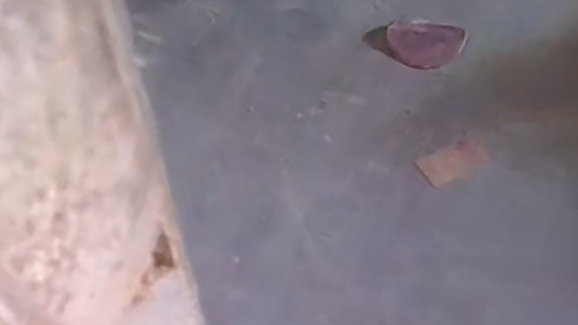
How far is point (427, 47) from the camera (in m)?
0.782
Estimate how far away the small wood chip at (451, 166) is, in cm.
67.7
